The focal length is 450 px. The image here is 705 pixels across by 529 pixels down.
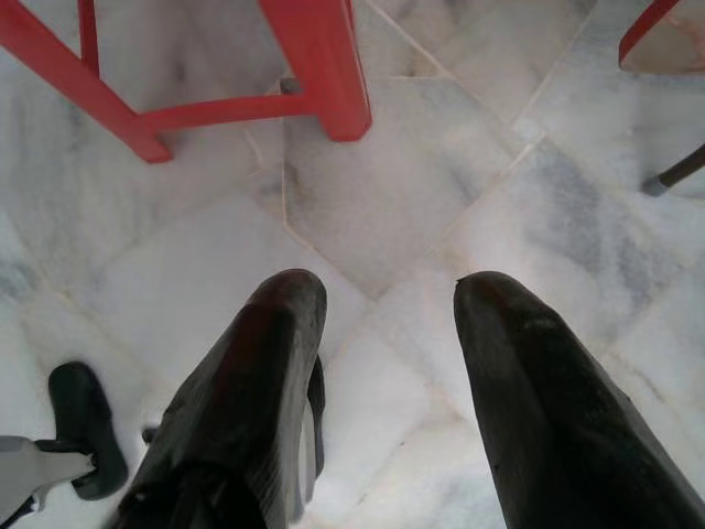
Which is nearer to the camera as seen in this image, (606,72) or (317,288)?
(317,288)

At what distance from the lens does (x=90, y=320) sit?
0.633 meters

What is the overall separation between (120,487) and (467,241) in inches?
23.45

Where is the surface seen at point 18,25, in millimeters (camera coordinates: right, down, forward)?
(-248, -174, 330)

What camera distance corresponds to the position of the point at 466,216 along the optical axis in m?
0.621

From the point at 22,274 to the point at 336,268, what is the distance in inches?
17.93

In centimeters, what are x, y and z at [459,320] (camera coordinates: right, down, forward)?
(2.4, 1.3, 10.0)

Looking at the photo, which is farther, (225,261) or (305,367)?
(225,261)

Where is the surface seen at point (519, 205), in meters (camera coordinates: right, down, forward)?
(0.233, -0.077, 0.620)

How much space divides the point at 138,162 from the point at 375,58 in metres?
0.369

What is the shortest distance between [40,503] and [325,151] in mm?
556

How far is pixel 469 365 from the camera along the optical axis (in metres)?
0.092

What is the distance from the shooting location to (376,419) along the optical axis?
0.615m

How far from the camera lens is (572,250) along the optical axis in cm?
61.7

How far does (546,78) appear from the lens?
623 millimetres

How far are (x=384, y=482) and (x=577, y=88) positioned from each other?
0.613m

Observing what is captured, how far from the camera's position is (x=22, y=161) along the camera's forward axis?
2.106 feet

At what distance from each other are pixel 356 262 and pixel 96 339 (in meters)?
0.387

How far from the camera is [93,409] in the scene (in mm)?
609

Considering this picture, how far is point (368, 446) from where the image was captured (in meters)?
0.616
